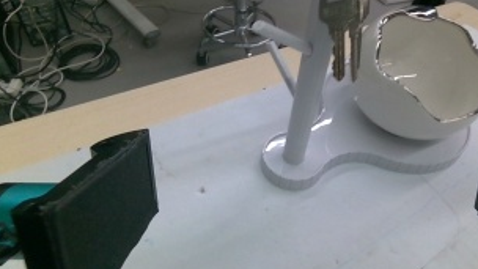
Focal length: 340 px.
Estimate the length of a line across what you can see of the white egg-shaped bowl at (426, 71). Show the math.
True size ≈ 12.3 cm
Edge pixels: (415, 139), (435, 10)
Size in pixels = √((435 - 415)² + (139 - 10)²) = 131 px
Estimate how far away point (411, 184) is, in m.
0.329
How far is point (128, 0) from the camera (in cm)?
172.4
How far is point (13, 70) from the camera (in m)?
1.250
